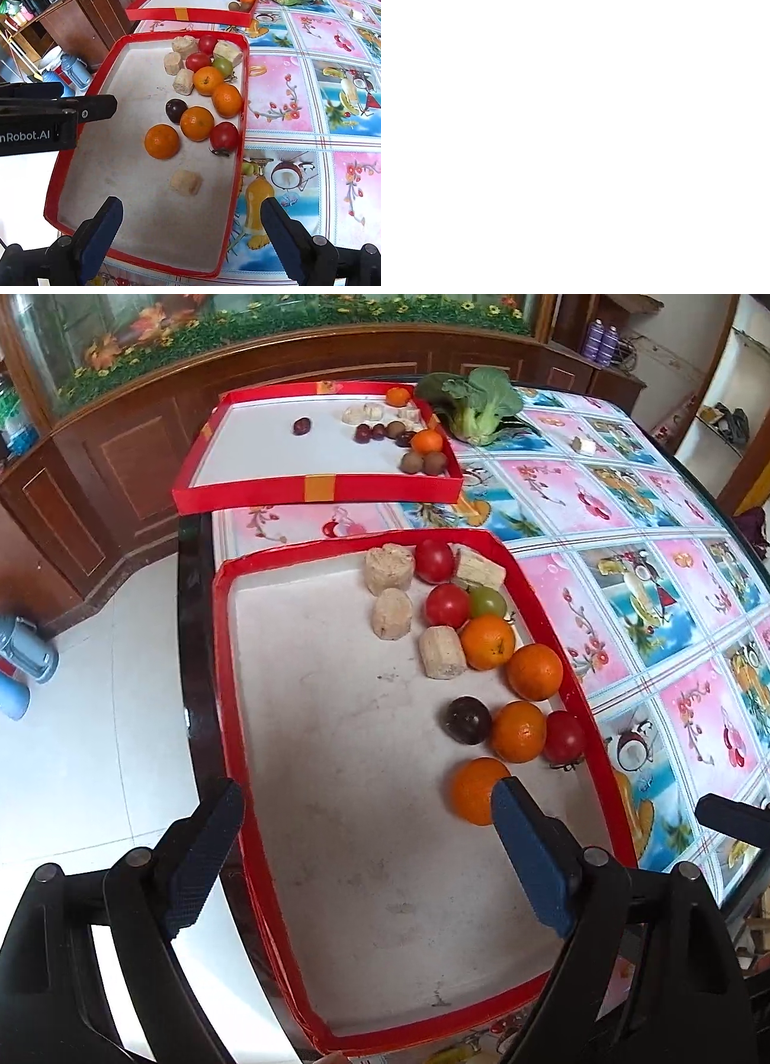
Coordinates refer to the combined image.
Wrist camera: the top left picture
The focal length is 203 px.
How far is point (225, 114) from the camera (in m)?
0.215
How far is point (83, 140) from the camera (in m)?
0.247
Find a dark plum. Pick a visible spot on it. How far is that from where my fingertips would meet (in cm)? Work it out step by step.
Where the fingertips would meet: pixel (192, 199), depth ≈ 12.9 cm
Dark plum: pixel (176, 111), depth ≈ 21.9 cm
Forward = object depth − fingertip depth = 21.9 − 12.9 = 9.0 cm
Right of the fingertips ≈ -1.7 cm
Down from the fingertips ≈ -7.2 cm
Straight-line distance = √(forward² + right² + down²) = √(9.0² + (-1.7)² + (-7.2)²) = 11.7 cm
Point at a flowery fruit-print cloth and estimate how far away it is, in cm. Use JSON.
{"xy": [349, 82], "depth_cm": 21.8}
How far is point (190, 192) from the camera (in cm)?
18.4
